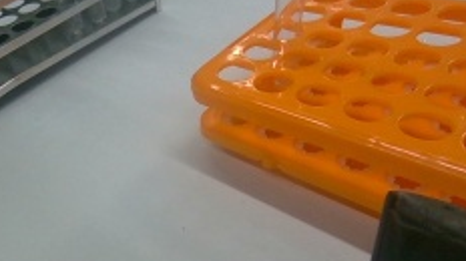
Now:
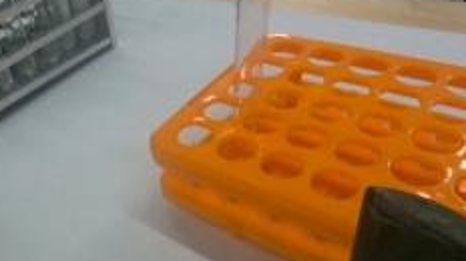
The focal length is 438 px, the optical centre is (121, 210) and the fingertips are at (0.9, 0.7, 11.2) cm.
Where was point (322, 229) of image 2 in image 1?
[357, 153]
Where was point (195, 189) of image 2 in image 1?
[234, 127]
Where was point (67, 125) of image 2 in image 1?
[111, 80]
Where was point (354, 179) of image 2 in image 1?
[388, 105]
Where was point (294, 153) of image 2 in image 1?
[330, 84]
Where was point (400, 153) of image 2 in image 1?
[437, 82]
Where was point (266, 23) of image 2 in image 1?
out of view
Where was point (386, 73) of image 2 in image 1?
[428, 14]
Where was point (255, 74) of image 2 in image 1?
[295, 20]
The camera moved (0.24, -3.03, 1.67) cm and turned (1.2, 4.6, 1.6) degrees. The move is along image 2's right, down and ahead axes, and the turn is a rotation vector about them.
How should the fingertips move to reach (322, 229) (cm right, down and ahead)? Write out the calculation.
In image 1: (357, 153)
Lens distortion: small
With the camera's turn undone = (357, 153) rotated by (-1.2, -4.6, -1.6) degrees = (311, 158)
Shift in y = 158 − 229 = -71 px
Pixels from centre = 158 − 210 = -52 px
Depth = (focal length × move down − pixels from centre × move ahead) ÷ shift = (438 × (-3.03) − (-52) × 1.67) ÷ (-71) = (-1327.14 − (-86.84)) ÷ (-71) = -1240.3 ÷ (-71) = 17.5 cm
Right of the camera = (x − centre x) × depth ÷ focal length = (322 − 121) × 17.5 ÷ 438 = 8.0 cm
Down from the camera = (y − centre y) × depth ÷ focal length = (229 − 210) × 17.5 ÷ 438 = 0.8 cm
Offset = (right, down, depth) − fingertips = (8.0, 0.8, 17.5) − (0.9, 0.7, 11.2) = (7.1, 0.1, 6.3) cm
Between the fingers? no
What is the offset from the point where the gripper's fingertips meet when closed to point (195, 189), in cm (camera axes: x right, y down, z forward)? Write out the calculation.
In image 1: (234, 127)
Lens distortion: small
With the camera's turn undone = (234, 127) rotated by (-1.2, -4.6, -1.6) degrees = (195, 135)
Shift in y = 135 − 189 = -54 px
Pixels from centre = 135 − 210 = -75 px
Depth = (focal length × move down − pixels from centre × move ahead) ÷ shift = (438 × (-3.03) − (-75) × 1.67) ÷ (-54) = (-1327.14 − (-125.25)) ÷ (-54) = -1201.89 ÷ (-54) = 22.3 cm
Right of the camera = (x − centre x) × depth ÷ focal length = (195 − 121) × 22.3 ÷ 438 = 3.8 cm
Down from the camera = (y − centre y) × depth ÷ focal length = (189 − 210) × 22.3 ÷ 438 = -1.1 cm
Offset = (right, down, depth) − fingertips = (3.8, -1.1, 22.3) − (0.9, 0.7, 11.2) = (2.9, -1.8, 11.1) cm
Between the fingers? no
